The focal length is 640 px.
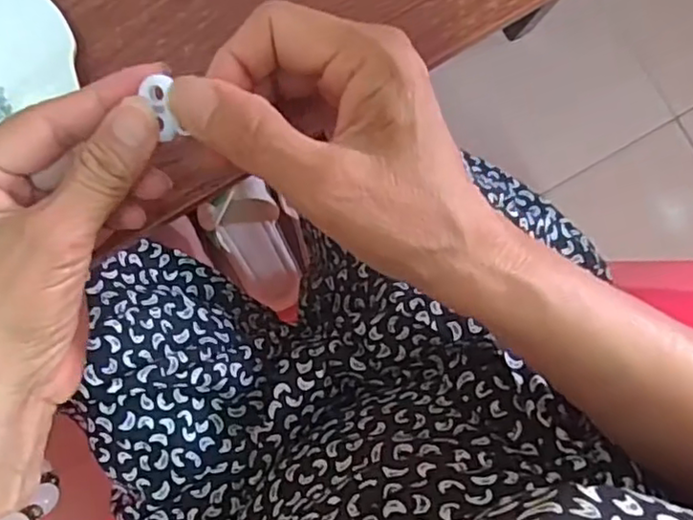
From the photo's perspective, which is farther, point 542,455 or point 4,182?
point 542,455

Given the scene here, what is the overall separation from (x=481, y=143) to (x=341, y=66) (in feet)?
2.33

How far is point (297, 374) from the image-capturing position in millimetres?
406

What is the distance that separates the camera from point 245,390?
1.354ft

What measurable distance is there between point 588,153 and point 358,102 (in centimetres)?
74.3

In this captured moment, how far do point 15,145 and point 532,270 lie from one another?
7.51 inches

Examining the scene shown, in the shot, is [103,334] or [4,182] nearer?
[4,182]

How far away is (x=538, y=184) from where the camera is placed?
89.0 cm

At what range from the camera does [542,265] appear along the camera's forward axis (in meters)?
0.25

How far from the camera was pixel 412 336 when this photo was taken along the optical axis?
1.316ft

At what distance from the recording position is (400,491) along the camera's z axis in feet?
1.03

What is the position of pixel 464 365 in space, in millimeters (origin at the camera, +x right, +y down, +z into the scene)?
(69, 63, 392)

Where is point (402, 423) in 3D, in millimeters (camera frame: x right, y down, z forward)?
(32, 96, 379)

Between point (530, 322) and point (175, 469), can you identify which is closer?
point (530, 322)

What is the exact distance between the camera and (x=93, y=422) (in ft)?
1.29

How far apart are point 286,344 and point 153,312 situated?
4.04 inches

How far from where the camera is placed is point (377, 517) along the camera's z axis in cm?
31.0

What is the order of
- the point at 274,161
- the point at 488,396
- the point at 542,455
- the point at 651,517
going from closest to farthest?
the point at 274,161
the point at 651,517
the point at 542,455
the point at 488,396

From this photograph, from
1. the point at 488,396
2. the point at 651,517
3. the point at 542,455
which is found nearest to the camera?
the point at 651,517

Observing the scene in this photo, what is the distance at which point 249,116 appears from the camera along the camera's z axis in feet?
0.67

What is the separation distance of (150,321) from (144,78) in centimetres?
22.2

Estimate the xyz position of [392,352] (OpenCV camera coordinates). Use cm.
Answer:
(2.8, 5.9, 40.9)

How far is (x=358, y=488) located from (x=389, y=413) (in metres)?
0.07
